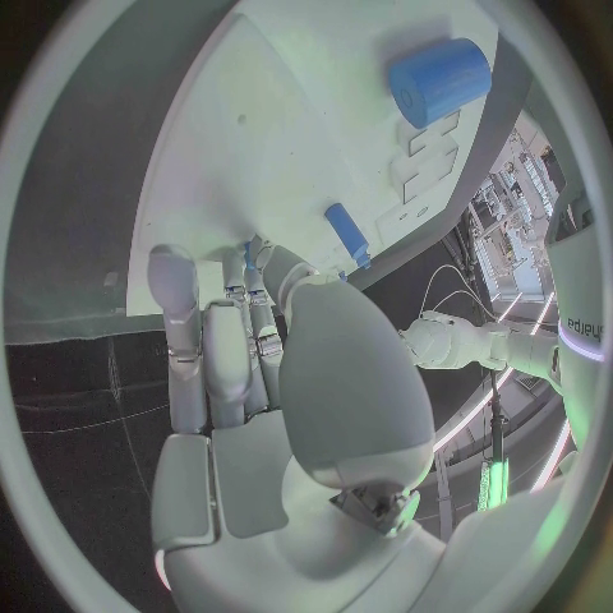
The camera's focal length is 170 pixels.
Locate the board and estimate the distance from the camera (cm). <294, 141>, 8.0 cm
